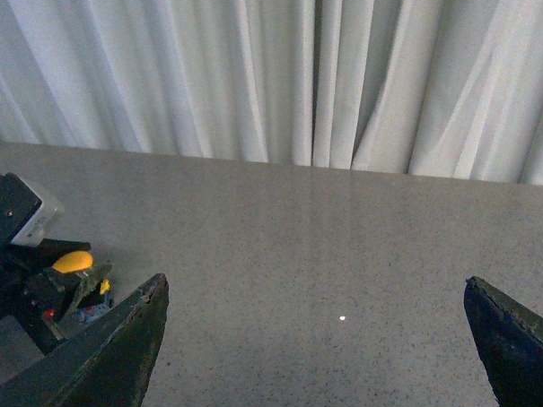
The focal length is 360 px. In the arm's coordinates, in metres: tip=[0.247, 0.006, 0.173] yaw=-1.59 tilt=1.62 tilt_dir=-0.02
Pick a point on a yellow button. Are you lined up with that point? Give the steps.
Yellow button: at (76, 260)
Spot straight below the gripper: below the picture
Offset right in the picture ≈ -0.214 m
Offset up in the picture ≈ 0.201 m
Picture right, in the arm's axes = (cos(yaw), sin(yaw)) = (cos(-1.59), sin(-1.59)) = (-0.019, -1.000)
Picture up, in the arm's axes = (-sin(yaw), cos(yaw)) = (1.000, -0.019)
Move = offset right · picture right + offset up · picture up = -0.214 · (-0.019, -1.000) + 0.201 · (1.000, -0.019) = (0.205, 0.210) m
Target = tip + move = (0.247, 0.006) + (0.205, 0.210) = (0.452, 0.216) m
Distance to move = √(0.205² + 0.210²) = 0.293 m
Lined up (within 0.02 m)? 0.293 ≥ 0.02, so no
